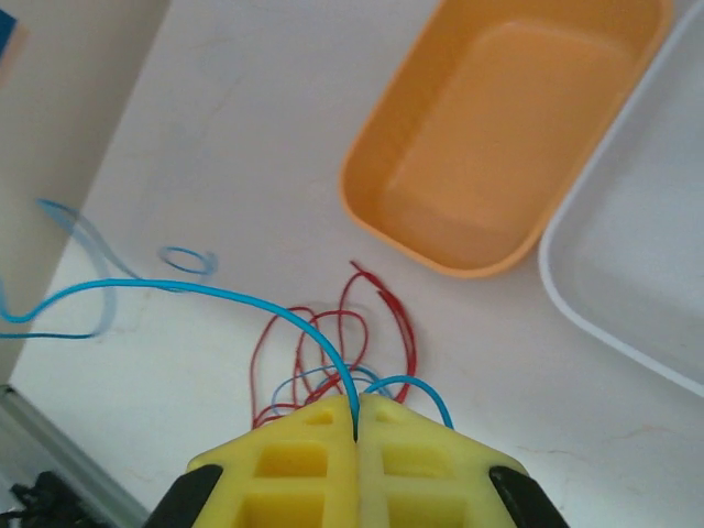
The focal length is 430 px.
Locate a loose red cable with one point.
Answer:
(403,326)

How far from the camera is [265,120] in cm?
49.2

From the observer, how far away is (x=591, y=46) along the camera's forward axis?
0.344 meters

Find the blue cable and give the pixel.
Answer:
[227, 292]

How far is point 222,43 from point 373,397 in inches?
23.30

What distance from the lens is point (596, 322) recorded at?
29.8 centimetres

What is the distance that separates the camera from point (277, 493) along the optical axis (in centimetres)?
5.9

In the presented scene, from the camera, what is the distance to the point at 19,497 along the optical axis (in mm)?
489

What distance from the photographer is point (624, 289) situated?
299 mm

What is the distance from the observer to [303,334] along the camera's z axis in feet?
1.318

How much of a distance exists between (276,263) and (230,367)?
11.4 cm

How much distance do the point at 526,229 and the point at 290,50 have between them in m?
0.345

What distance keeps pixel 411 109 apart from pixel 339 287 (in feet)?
0.560

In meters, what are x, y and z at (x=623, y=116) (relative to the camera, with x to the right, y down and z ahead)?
(0.170, -0.092, 0.267)

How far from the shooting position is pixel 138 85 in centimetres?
62.2

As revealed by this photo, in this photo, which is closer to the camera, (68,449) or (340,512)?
(340,512)

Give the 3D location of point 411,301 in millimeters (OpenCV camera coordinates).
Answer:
(52, 32, 366)

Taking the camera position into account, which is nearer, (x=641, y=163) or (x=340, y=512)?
(x=340, y=512)

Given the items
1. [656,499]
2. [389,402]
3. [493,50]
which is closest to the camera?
[389,402]
